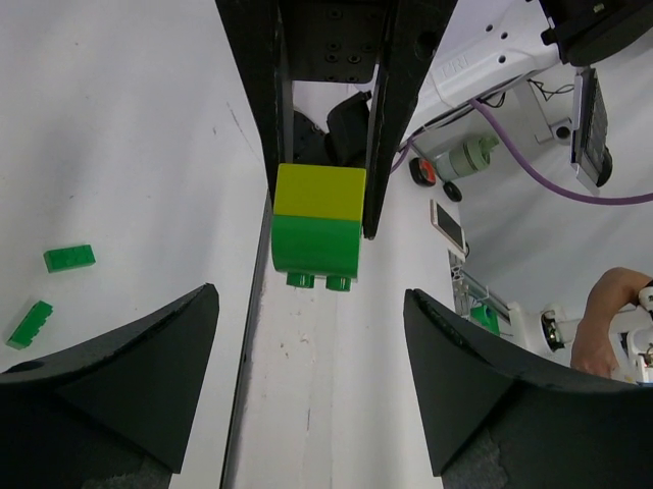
Side offset from my fingertips to the loose green bricks?
19.6cm left
Distance the end effector must still advance to come level with the loose green bricks?
10.7cm
